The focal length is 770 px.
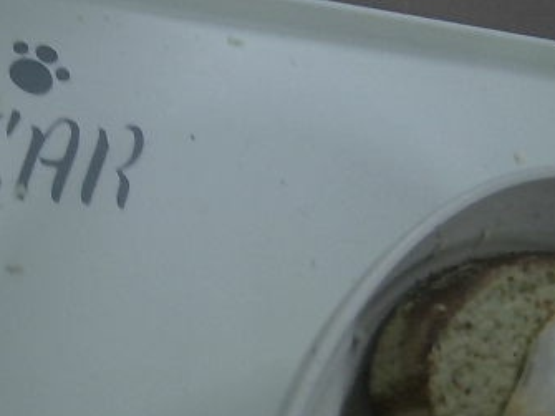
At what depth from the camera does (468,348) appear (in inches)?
7.02

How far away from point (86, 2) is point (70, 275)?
0.101 meters

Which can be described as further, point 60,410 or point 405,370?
point 60,410

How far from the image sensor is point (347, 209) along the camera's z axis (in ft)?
0.946

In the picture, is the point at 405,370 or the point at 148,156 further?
the point at 148,156

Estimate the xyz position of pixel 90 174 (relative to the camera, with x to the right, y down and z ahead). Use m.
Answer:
(-0.062, -0.011, 0.250)

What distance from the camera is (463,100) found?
0.331 meters

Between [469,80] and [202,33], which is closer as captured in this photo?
[202,33]

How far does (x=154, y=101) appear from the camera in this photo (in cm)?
26.9

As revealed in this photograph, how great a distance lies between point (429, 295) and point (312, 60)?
14.4 cm

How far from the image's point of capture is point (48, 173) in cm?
24.4

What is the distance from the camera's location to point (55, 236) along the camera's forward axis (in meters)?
0.238

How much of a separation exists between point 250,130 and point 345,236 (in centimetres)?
5.2

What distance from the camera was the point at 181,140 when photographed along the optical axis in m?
0.269

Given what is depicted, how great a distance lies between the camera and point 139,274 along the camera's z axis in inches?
9.69

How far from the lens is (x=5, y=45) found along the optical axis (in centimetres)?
25.2

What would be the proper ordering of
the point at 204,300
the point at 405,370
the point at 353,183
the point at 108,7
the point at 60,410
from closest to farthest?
the point at 405,370, the point at 60,410, the point at 204,300, the point at 108,7, the point at 353,183

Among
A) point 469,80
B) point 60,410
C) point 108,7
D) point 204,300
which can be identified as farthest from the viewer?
point 469,80

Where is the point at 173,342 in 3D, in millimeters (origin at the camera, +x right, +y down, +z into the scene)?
(-33, 43, 244)

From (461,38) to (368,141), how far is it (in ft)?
0.228

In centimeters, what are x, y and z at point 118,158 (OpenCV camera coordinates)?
(-5.4, -1.7, 25.6)

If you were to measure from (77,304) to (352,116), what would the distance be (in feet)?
0.431

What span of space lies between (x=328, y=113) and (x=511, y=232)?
11.5 cm
